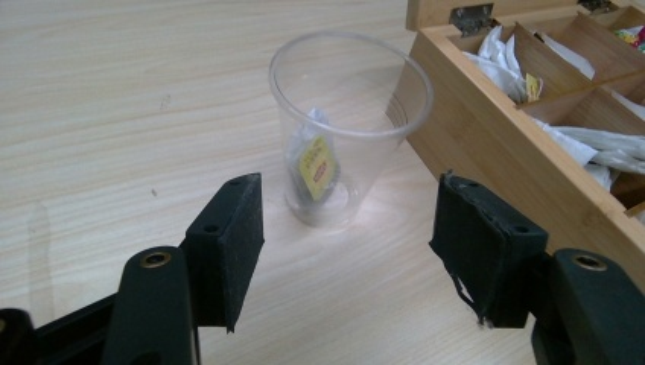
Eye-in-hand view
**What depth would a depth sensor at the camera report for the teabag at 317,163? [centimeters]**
14.4

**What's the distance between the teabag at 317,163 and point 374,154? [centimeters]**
2.5

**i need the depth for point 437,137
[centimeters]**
22.4

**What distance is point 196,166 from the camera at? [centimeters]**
21.8

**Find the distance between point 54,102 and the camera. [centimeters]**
23.5

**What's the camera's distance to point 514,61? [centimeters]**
20.9

